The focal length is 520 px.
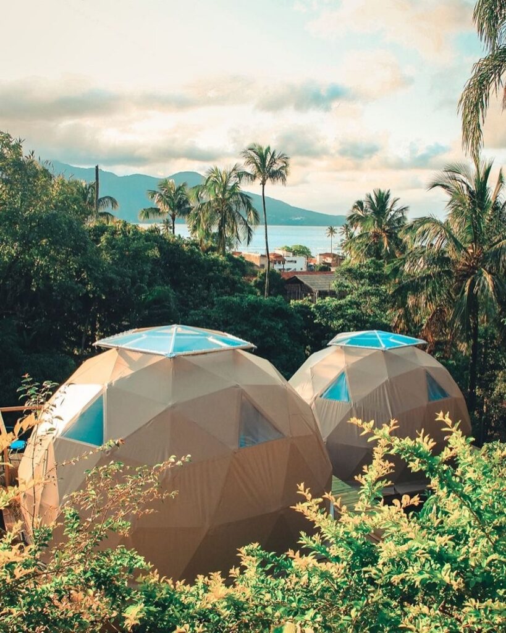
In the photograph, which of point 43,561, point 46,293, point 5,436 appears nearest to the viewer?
point 5,436

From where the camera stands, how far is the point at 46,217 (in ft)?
49.3

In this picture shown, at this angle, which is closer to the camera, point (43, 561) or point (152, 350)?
point (43, 561)

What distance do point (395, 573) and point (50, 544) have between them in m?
6.80

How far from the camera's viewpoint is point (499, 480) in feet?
15.4

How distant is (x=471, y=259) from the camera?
62.6 ft

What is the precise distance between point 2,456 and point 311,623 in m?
7.45

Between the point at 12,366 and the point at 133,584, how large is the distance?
10632 mm

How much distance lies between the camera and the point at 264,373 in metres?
10.7

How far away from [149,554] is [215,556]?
3.65ft

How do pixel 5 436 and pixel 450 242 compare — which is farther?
pixel 450 242

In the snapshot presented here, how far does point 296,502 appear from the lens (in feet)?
31.8

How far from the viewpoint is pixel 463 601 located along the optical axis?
154 inches

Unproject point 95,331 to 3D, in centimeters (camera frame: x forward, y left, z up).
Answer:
(2205, 669, -64)

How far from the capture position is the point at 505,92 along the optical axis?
13.8 meters

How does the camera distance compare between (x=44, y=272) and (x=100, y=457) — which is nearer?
(x=100, y=457)

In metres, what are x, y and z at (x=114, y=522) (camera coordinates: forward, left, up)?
(4.96, 1.32, -1.97)

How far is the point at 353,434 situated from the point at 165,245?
16.1m

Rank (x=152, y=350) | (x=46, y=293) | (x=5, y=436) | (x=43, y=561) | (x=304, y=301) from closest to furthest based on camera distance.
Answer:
1. (x=5, y=436)
2. (x=43, y=561)
3. (x=152, y=350)
4. (x=46, y=293)
5. (x=304, y=301)

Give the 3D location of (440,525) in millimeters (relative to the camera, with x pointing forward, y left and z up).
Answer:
(4879, -1760, -1967)

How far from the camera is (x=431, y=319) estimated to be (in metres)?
20.4

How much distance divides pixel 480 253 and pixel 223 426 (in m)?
13.8

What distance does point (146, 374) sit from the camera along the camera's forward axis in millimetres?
9734
